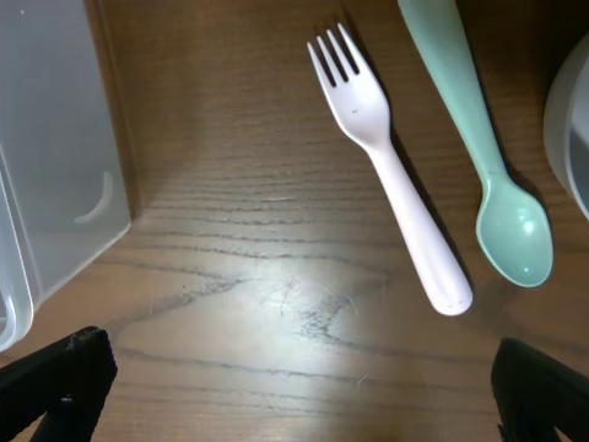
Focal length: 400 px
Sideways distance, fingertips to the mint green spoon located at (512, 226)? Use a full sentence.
To line the gripper up with the mint green spoon located at (512, 226), it needs to move 106 mm to the right.
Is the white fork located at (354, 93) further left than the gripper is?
no
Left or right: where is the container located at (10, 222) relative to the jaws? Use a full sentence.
Measured against the claw, the container located at (10, 222) lies left.
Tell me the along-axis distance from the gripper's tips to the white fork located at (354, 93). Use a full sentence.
The approach-axis offset between the TCP and the white fork located at (354, 93) is 125 mm.
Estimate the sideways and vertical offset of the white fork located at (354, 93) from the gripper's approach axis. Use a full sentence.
The gripper should go 26 mm to the right and 47 mm up.
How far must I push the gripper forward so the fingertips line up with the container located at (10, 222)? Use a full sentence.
The along-axis distance from the fingertips to the container located at (10, 222) works out to 45 mm.
